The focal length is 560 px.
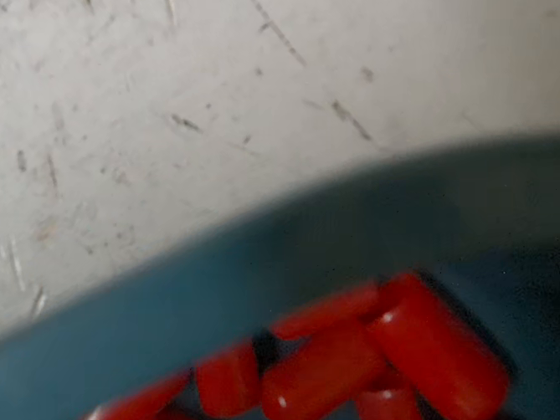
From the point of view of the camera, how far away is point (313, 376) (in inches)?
3.72

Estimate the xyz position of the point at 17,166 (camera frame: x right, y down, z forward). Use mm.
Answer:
(-45, -7, 89)

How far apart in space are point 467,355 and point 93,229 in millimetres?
64

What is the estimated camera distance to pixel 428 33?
105mm

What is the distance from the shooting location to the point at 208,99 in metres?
0.096

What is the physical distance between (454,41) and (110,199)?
2.50 inches

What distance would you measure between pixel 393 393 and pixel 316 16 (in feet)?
0.196

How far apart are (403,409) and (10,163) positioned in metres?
0.076

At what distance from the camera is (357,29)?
102mm

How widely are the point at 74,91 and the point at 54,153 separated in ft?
0.034

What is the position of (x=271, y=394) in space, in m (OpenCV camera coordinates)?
(-0.002, 0.028, 0.094)

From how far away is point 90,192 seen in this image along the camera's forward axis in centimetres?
9.2

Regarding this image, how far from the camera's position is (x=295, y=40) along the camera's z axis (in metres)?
0.099

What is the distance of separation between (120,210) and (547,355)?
0.077 meters

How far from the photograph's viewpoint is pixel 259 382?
0.313 ft

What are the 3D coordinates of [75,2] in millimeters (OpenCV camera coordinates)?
(-34, -33, 89)

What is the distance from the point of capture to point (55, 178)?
3.56 inches

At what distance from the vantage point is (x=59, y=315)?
3.57 inches
